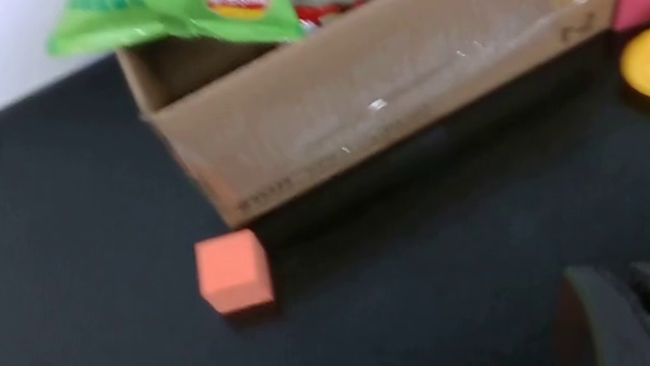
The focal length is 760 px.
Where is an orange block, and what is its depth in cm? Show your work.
Position in the image: (231, 262)
Edges: (223, 235), (242, 310)
Size in pixels = sqrt((242 - 223)^2 + (310 - 235)^2) = 77 px
Physical size: about 5.0 cm
Distance from the camera = focal length * physical size / size in pixels = 760 * 5.0 / 77 = 49.4 cm
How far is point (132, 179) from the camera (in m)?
0.56
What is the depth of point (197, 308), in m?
0.49
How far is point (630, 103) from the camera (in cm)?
51.0
